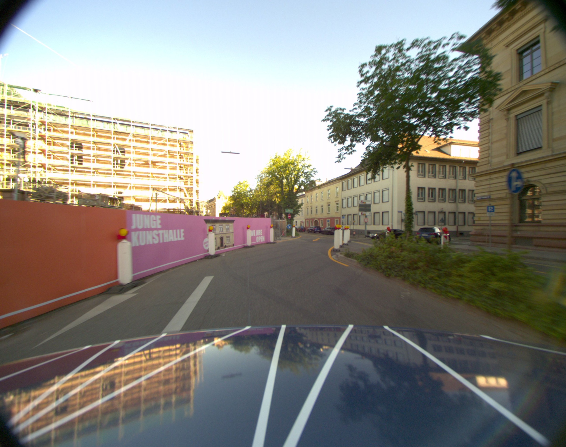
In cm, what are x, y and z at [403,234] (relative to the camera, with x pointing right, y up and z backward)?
(458, -32, -761)

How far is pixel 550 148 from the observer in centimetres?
1187

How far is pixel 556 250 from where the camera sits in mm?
11485

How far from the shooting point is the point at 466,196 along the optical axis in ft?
98.6

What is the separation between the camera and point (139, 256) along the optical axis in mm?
5752

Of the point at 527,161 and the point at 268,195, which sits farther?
the point at 268,195

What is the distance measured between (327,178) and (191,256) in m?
53.5

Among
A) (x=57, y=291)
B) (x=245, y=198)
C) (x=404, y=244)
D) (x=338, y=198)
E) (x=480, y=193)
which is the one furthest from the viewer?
(x=245, y=198)

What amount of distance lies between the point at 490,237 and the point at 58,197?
1091 inches

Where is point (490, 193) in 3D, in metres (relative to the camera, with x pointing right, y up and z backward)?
(15.40, 2.41, -14.81)

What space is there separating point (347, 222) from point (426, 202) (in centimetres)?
1361

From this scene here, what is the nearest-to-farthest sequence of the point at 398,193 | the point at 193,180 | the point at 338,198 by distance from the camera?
the point at 398,193
the point at 193,180
the point at 338,198

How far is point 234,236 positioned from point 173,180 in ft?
97.2

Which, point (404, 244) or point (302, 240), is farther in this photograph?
point (302, 240)

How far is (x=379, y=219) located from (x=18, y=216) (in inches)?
1336

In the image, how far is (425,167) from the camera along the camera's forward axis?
2867 centimetres

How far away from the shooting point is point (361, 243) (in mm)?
18989

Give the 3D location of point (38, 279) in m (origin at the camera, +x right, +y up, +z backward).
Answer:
(-4.26, -0.93, -3.46)

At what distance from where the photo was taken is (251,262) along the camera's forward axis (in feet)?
28.7

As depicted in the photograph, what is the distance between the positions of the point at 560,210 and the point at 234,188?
46.3 m

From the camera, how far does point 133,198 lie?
109 feet

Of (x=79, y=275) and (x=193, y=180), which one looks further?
(x=193, y=180)

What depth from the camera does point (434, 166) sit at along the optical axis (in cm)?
2915
